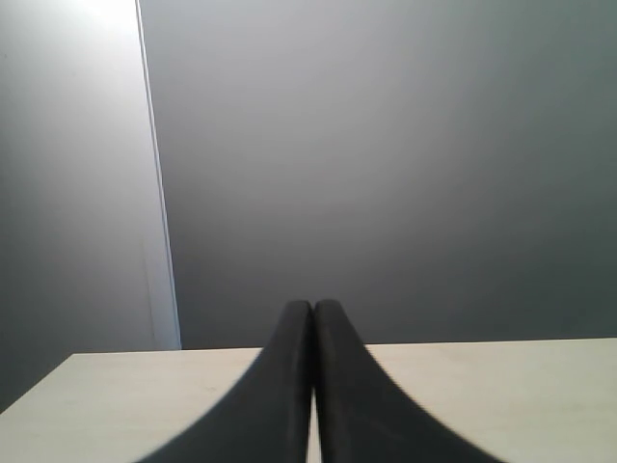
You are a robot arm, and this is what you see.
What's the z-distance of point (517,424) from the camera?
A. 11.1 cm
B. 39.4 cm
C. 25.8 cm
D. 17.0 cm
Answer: B
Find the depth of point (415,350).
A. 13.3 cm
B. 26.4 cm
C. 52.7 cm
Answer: C
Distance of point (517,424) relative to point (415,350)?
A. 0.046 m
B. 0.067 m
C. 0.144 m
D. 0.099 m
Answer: C
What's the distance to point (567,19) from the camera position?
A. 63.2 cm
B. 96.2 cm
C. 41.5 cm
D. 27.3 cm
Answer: A
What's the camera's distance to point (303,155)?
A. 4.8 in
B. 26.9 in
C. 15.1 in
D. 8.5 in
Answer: B
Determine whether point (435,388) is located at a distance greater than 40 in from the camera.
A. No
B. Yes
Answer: A
